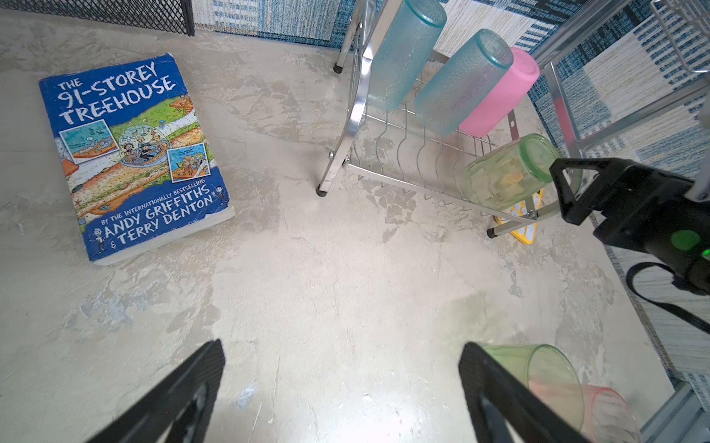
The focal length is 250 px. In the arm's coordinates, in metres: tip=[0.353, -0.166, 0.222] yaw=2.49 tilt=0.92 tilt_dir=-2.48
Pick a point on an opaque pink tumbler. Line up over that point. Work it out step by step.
Opaque pink tumbler: at (521, 76)
Going straight down, the gripper lands at: (278, 340)
Offset right in the picture ≈ 0.272 m
Offset up in the picture ≈ 0.297 m
Picture right, in the arm's axes = (cos(yaw), sin(yaw)) = (cos(2.49), sin(2.49)) = (-0.795, 0.606)
Picture up, in the arm's axes = (-sin(yaw), cos(yaw)) = (-0.606, -0.795)
Move = offset right * picture right + offset up * picture up = 0.272 * (-0.795, 0.606) + 0.297 * (-0.606, -0.795) = (-0.396, -0.071) m
Goal = tip + move = (0.353, -0.166) + (-0.396, -0.071) = (-0.043, -0.237) m
Length of the move = sqrt((-0.396)^2 + (-0.071)^2) = 0.402 m
Lined up before moving (within 0.02 m)? 0.402 >= 0.02, so no
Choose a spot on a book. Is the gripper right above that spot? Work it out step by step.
Book: at (139, 165)
Going straight down, the gripper lands at: (278, 340)
Offset right in the picture ≈ -0.160 m
Offset up in the picture ≈ 0.159 m
Picture right, in the arm's axes = (cos(yaw), sin(yaw)) = (cos(2.49), sin(2.49)) = (-0.795, 0.606)
Picture up, in the arm's axes = (-sin(yaw), cos(yaw)) = (-0.606, -0.795)
Move = offset right * picture right + offset up * picture up = -0.160 * (-0.795, 0.606) + 0.159 * (-0.606, -0.795) = (0.031, -0.223) m
Goal = tip + move = (0.353, -0.166) + (0.031, -0.223) = (0.384, -0.389) m
Length of the move = sqrt(0.031^2 + (-0.223)^2) = 0.225 m
Lined up (within 0.02 m)? 0.225 >= 0.02, so no
